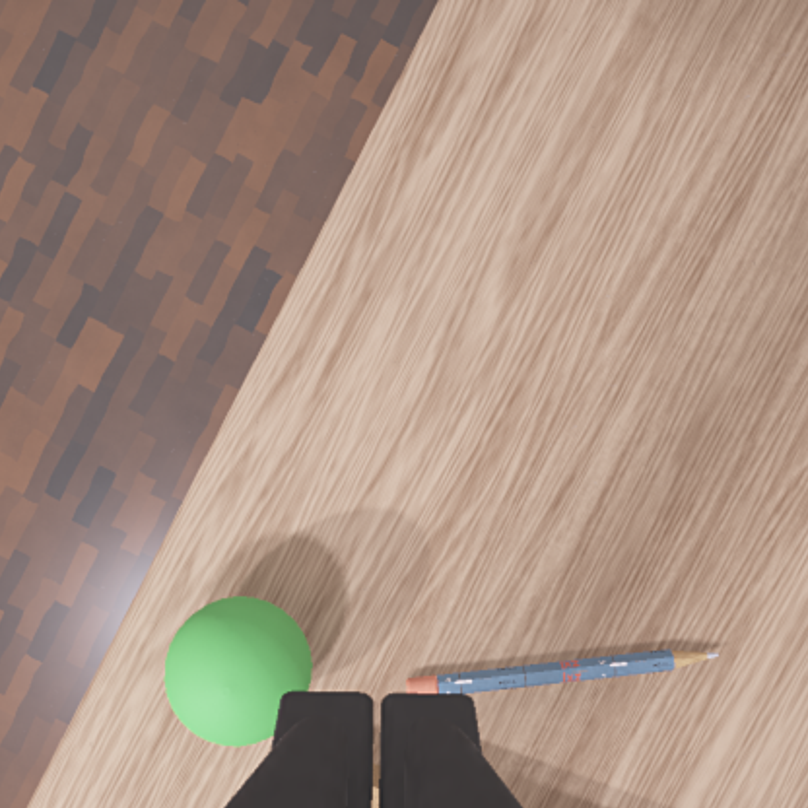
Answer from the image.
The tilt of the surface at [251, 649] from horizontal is 35 deg.
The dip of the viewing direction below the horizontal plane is 87 deg.
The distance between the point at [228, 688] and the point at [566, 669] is 14.0 centimetres.
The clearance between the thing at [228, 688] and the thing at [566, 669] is 4.2 centimetres.
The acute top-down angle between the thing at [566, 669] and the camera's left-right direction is 6 deg.
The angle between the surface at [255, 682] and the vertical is 68 deg.
